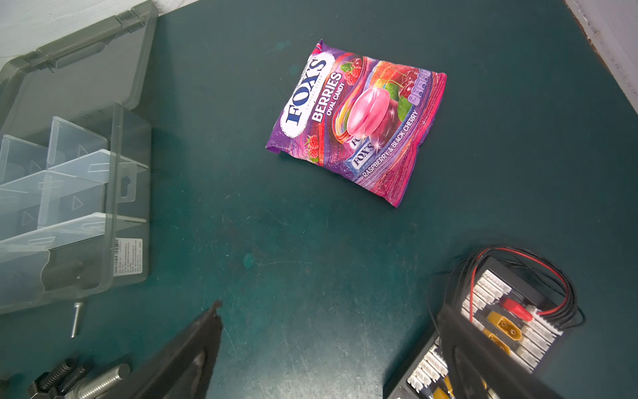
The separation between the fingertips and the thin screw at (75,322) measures 0.338 m.
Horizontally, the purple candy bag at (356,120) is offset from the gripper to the right.
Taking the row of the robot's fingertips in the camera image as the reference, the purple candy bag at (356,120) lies above it.
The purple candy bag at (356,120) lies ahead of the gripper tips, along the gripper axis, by 0.160 m.
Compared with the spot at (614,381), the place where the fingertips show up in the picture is higher.
